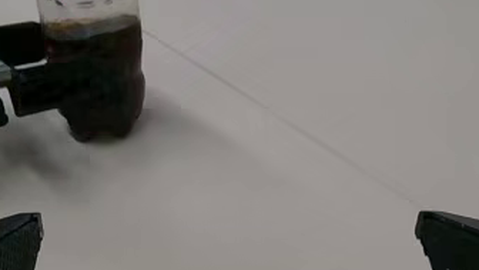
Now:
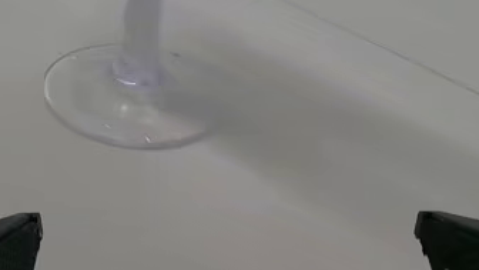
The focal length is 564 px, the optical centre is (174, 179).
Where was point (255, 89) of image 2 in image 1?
out of view
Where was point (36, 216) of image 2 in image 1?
on the gripper
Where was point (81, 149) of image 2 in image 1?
out of view
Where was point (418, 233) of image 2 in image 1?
on the gripper
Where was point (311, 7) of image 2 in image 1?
out of view
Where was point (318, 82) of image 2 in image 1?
out of view
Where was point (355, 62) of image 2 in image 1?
out of view
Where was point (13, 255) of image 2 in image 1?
on the gripper
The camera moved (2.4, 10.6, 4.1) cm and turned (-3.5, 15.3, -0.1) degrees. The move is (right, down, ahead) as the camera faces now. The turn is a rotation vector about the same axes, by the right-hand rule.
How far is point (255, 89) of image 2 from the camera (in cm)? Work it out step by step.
Match in image 1: out of view, so can't triangulate
Estimated depth ≈ 24.4 cm
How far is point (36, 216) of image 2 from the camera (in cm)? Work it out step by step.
Match in image 1: it moves with the camera, so can't triangulate
Estimated depth ≈ 10.1 cm
